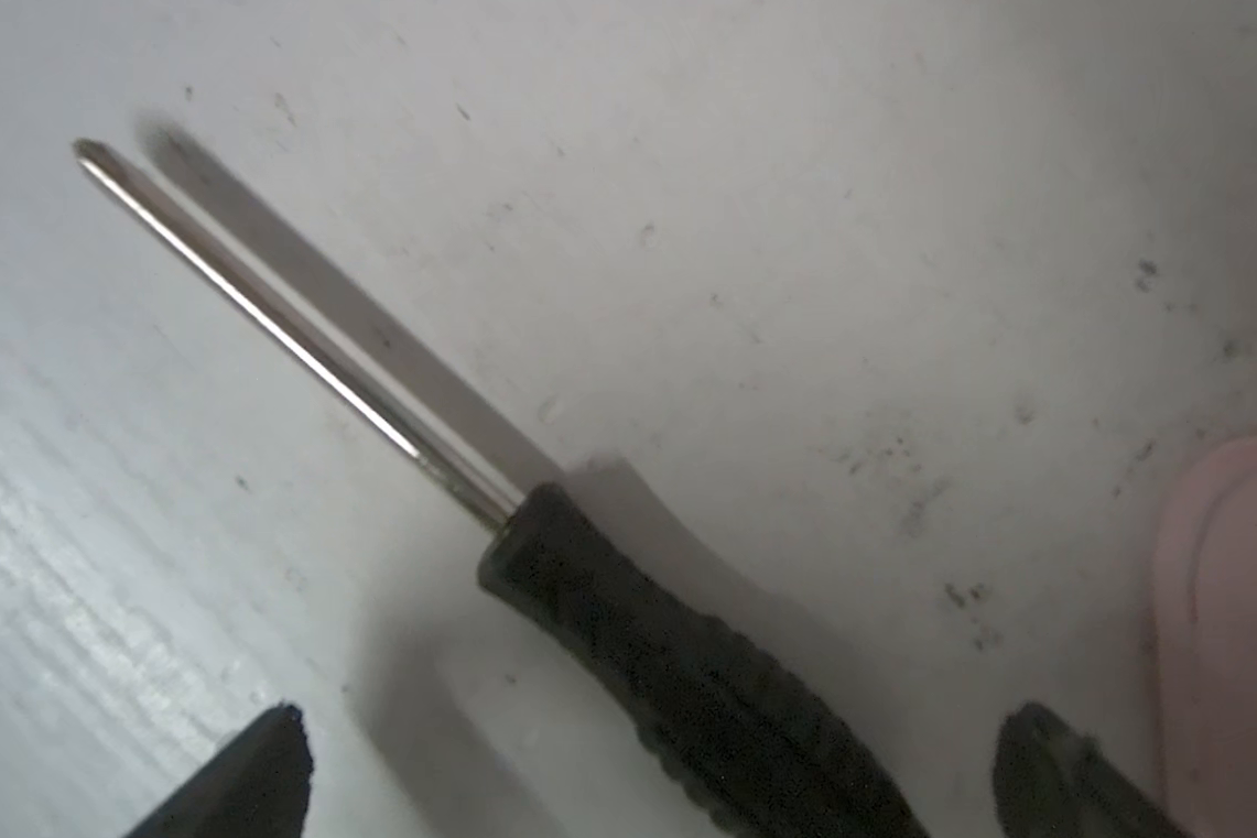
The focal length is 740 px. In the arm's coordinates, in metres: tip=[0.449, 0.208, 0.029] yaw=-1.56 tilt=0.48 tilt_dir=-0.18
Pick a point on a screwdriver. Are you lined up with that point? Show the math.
Screwdriver: pixel (746, 736)
Spot straight below the gripper: (649, 732)
Offset right in the picture ~ 0.012 m
Offset up in the picture ~ -0.001 m
Picture right, in the arm's axes = (cos(yaw), sin(yaw)) = (cos(-1.56), sin(-1.56)) = (0.011, -1.000)
Picture up, in the arm's axes = (-sin(yaw), cos(yaw)) = (1.000, 0.011)
Move = offset right * picture right + offset up * picture up = 0.012 * (0.011, -1.000) + (-0.001) * (1.000, 0.011) = (-0.001, -0.012) m
Target = tip + move = (0.449, 0.208) + (-0.001, -0.012) = (0.448, 0.196) m
Distance to move = sqrt((-0.001)**2 + (-0.012)**2) = 0.012 m
Lined up (within 0.02 m)? 0.012 < 0.02, so yes
